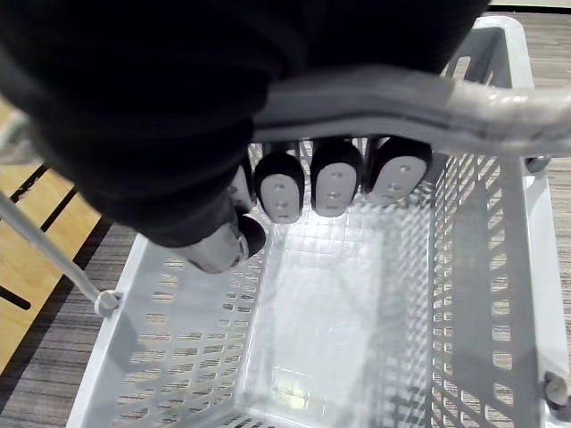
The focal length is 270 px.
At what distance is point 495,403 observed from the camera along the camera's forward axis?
0.148 meters

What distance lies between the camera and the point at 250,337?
1.102 ft

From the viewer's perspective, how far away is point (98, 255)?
75.9 cm

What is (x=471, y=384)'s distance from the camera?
0.591 ft

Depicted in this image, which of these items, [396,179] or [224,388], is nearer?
[396,179]

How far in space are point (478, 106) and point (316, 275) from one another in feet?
1.041

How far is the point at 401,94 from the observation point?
63mm

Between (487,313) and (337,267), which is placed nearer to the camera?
(487,313)

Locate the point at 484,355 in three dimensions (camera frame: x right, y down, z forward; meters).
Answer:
(0.129, 0.082, 0.168)

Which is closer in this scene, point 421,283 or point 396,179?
point 396,179

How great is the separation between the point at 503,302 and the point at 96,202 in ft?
0.704

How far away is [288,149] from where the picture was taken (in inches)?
3.47

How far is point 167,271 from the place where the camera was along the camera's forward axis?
223 millimetres

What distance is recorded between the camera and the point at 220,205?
7.3cm

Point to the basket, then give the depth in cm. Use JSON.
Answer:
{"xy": [473, 267], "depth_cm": 20.4}

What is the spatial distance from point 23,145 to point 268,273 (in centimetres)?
32.0

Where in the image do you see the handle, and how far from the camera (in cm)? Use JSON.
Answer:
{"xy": [401, 99], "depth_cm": 6.4}

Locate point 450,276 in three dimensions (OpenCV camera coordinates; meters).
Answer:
(0.160, 0.049, 0.251)

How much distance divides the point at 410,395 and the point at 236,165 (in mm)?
337
